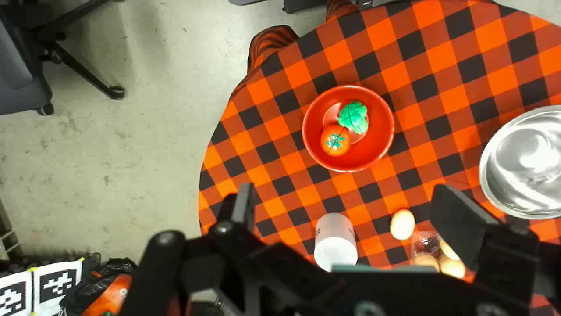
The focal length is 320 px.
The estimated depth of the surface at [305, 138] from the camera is 619 mm.
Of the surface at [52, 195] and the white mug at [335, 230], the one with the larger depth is the surface at [52, 195].
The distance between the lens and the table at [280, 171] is 709 mm.
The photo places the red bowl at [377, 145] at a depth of 619 mm.
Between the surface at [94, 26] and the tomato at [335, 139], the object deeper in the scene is the surface at [94, 26].
